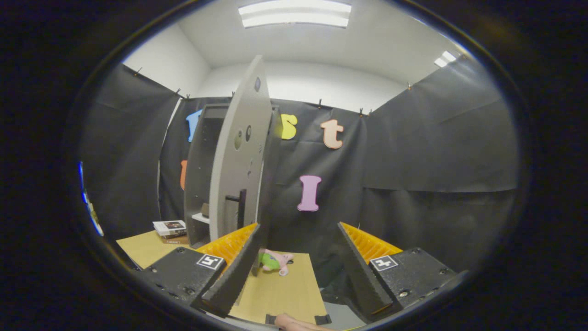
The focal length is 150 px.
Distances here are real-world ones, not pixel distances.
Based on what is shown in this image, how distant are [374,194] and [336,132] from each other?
2.097ft

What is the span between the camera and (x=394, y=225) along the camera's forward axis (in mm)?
725

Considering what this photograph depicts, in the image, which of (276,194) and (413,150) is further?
(276,194)

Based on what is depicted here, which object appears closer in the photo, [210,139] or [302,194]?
[210,139]

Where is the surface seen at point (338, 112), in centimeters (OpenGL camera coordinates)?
(35.0, 59.1, -120.1)

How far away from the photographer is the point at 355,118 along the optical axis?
1.200 m

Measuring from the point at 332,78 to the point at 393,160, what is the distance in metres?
1.466

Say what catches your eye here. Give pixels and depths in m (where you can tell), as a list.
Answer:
- shelf (200, 217): 0.611 m
- grey shoe cabinet (200, 184): 0.680 m
- wooden table (280, 292)
- black handle (241, 208)

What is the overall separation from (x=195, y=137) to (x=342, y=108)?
1.247m

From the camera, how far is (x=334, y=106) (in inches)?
50.07

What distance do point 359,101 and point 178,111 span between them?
1984mm

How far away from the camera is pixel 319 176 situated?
3.729 ft

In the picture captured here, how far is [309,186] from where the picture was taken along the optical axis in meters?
1.123

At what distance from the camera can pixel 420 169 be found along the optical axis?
1.886ft

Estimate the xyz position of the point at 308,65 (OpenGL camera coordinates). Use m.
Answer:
(0.134, 1.641, -1.557)

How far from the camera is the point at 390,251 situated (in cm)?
8.2

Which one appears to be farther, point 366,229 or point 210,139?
point 366,229

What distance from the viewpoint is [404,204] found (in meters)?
0.686
